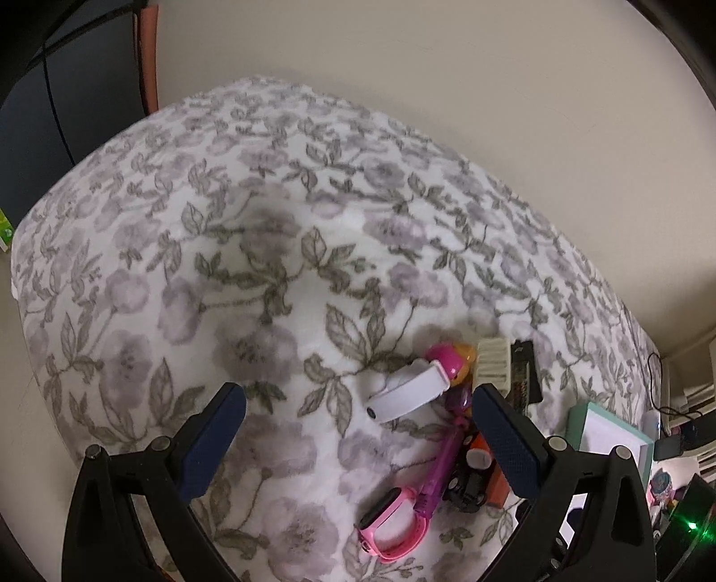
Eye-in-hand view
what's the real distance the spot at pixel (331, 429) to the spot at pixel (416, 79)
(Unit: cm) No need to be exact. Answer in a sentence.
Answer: The actual distance between the spot at pixel (331, 429) and the spot at pixel (416, 79) is close to 57cm.
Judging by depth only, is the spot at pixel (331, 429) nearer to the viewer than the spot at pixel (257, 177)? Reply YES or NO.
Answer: YES.
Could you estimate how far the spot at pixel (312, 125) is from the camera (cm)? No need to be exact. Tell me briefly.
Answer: The scene depth at the spot at pixel (312, 125) is 38cm.
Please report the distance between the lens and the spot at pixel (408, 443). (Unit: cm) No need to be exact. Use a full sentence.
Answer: The camera's distance to the spot at pixel (408, 443) comes out to 20cm.
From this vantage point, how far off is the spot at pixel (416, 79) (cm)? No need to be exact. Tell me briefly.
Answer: The scene depth at the spot at pixel (416, 79) is 37cm.
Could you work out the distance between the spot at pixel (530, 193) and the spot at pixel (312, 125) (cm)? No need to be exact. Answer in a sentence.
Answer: A straight line from the spot at pixel (530, 193) to the spot at pixel (312, 125) would be 40cm long.
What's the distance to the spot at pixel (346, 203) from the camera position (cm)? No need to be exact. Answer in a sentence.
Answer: The estimated depth of the spot at pixel (346, 203) from the camera is 30cm.
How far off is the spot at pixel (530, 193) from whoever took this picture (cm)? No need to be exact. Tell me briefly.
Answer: The spot at pixel (530, 193) is at a depth of 40cm.
